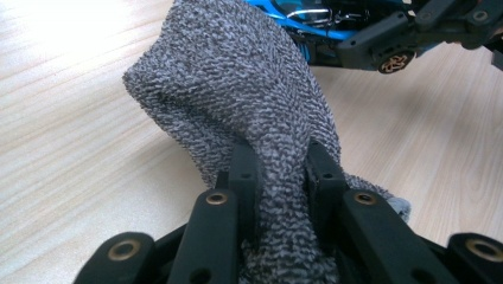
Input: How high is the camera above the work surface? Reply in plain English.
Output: The camera is at 6.0 inches.
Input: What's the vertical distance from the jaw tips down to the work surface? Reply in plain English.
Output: The drop is 2.3 inches.
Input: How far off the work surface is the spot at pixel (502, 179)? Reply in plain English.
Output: It's 0.0 inches up.
